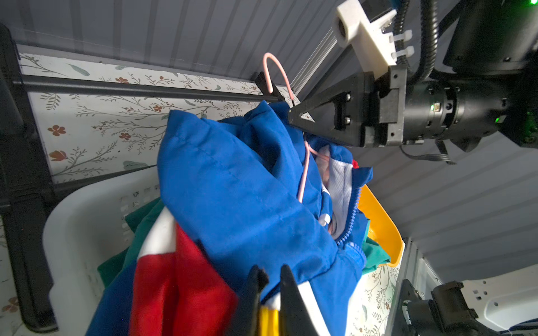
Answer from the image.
- Which side of the photo is the white basket at pixel <75, 221> not on, right or left?
- Right
- If you covered the right half of this photo with your hand, would most of the white basket at pixel <75, 221> still be visible?
- Yes
